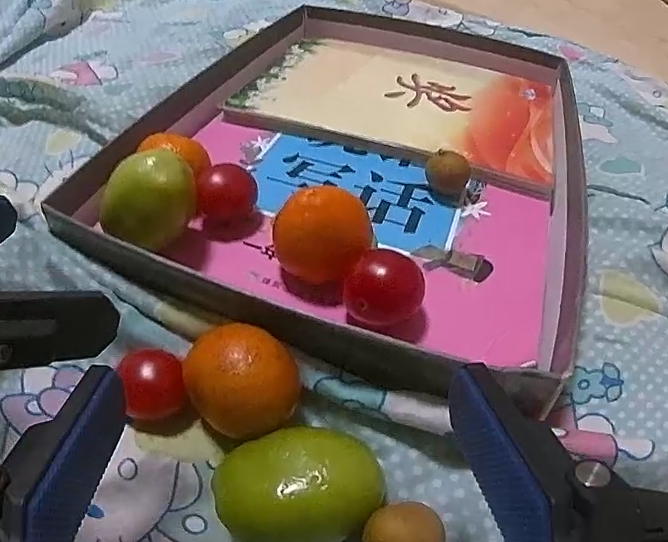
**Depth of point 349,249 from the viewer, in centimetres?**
19.8 cm.

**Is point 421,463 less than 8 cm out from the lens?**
No.

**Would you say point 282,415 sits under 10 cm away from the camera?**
No.

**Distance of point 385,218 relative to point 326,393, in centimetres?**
10.4 cm.

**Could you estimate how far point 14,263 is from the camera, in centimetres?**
18.7 cm.

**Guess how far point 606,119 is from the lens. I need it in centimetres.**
34.8 cm.

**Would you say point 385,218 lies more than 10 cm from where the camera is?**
Yes.

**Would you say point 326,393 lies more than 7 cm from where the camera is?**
Yes.

